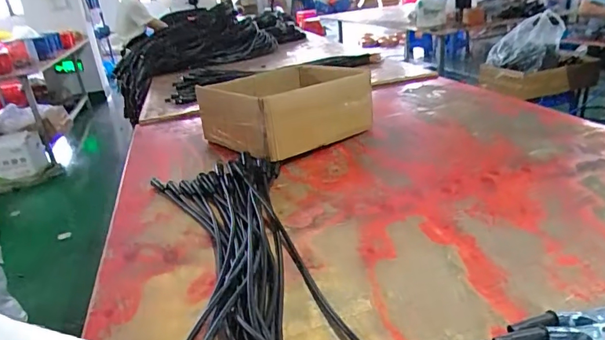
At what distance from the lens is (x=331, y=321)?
1.963 ft

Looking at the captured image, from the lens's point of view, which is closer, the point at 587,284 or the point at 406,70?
the point at 587,284

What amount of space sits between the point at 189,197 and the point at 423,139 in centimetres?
70.5

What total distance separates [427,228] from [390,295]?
0.687 feet

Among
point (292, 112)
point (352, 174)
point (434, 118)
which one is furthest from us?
point (434, 118)

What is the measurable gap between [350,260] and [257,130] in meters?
0.500

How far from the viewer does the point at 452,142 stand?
1240 mm

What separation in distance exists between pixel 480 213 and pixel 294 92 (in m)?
0.545

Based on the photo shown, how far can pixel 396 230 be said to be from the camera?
0.805 meters

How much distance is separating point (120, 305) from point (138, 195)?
17.06 inches

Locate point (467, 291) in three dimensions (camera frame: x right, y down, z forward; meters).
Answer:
(0.238, 0.175, 0.631)

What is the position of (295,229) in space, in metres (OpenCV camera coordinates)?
(-0.013, 0.114, 0.838)

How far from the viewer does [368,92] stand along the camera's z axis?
130.6 centimetres

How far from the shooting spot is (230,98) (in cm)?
115.7

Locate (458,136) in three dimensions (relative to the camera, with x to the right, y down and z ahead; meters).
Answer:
(0.457, -0.100, 1.287)

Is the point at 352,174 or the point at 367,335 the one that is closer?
the point at 367,335

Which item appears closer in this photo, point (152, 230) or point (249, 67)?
point (152, 230)

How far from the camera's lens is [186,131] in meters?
1.520

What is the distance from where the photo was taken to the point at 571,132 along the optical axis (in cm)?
117.6

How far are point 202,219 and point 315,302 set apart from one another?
367 mm

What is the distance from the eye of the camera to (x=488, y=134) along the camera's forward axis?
126.0cm

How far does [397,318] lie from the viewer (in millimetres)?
594

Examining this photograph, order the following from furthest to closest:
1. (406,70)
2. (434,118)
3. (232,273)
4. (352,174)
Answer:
(406,70) > (434,118) > (352,174) > (232,273)
